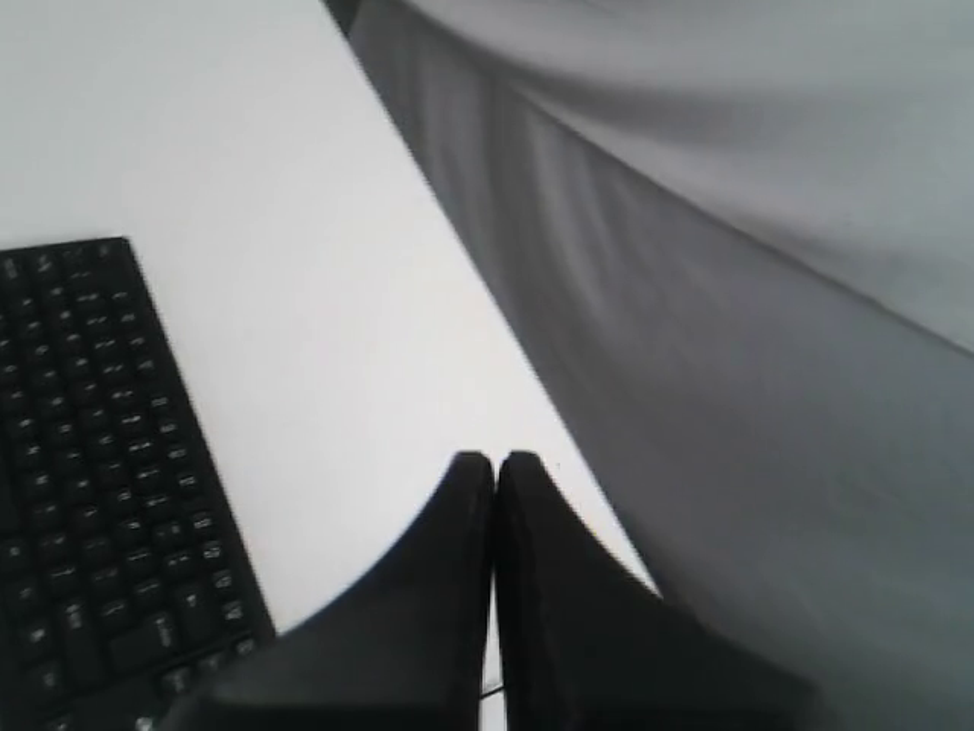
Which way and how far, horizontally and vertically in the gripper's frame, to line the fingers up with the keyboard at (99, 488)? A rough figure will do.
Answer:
23 centimetres left and 17 centimetres down
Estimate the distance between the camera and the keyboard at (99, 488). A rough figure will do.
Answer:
about 45 centimetres
